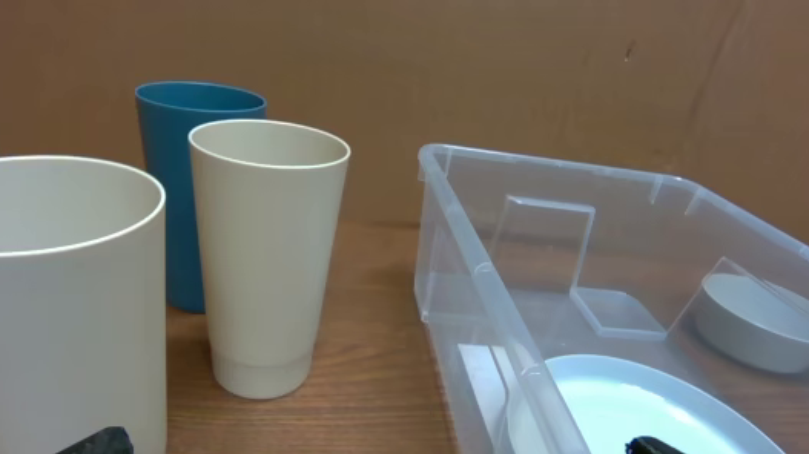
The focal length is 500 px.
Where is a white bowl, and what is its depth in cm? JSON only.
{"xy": [771, 330], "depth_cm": 38.0}
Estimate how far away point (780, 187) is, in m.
0.62
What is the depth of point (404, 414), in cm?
34.2
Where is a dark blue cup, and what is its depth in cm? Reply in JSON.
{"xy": [184, 114], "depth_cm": 31.4}
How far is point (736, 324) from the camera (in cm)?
41.7
